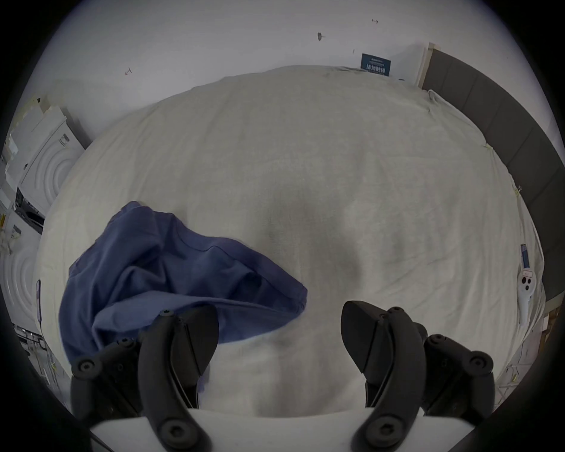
Looking through the camera, the point at (x=217, y=291) is about 11.5 cm away.
The z-distance from the camera to the point at (x=409, y=179) is 19.9 cm.
Between the point at (x=192, y=115) and the point at (x=386, y=279), the one that lies farther from the camera is the point at (x=192, y=115).
The camera is separated from the point at (x=379, y=117) by 27.9 cm.
The depth of the point at (x=328, y=275) is 15.3 cm.
The image puts the point at (x=390, y=262) at a depth of 15.2 cm.
